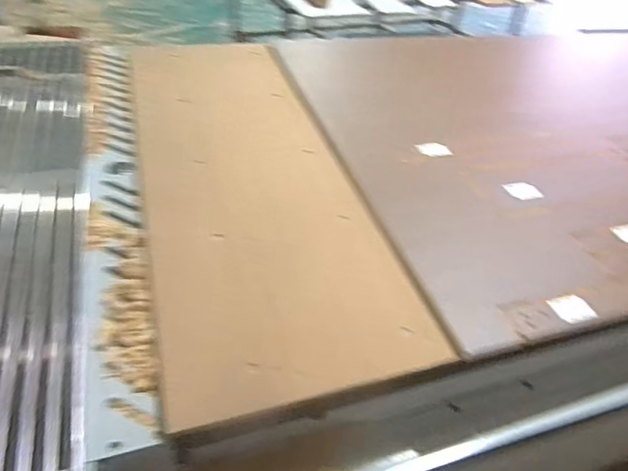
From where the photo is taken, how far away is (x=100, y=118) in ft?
3.921

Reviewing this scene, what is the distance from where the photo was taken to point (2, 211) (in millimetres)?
928

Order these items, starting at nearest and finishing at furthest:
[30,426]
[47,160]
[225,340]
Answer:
[30,426]
[225,340]
[47,160]

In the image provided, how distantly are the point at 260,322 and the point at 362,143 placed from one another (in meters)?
0.579

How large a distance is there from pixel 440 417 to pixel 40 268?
2.362 ft

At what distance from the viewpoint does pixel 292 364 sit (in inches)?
28.63

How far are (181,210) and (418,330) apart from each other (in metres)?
0.490

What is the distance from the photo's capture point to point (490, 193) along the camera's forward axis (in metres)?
1.044

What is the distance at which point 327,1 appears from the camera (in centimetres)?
264.6

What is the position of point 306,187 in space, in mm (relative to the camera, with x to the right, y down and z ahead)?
(-15, -102, 1048)

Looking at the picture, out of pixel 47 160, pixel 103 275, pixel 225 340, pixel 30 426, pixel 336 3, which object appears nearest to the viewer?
pixel 30 426

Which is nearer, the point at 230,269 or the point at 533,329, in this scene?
the point at 533,329

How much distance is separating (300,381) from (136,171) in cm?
59.4

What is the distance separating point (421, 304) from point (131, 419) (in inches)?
18.07

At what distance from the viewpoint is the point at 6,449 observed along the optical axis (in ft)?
1.995

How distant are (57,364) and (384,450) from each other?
518 mm

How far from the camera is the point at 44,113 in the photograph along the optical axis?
3.938 ft

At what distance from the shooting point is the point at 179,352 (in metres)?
0.715

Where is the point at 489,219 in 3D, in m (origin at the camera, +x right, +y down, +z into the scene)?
(0.362, -0.034, 1.003)

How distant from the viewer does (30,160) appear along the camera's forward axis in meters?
1.052

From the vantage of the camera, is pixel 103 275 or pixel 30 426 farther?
pixel 103 275

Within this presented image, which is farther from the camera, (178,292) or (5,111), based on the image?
(5,111)

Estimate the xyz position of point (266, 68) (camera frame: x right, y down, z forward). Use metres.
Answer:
(-0.134, -0.477, 1.427)
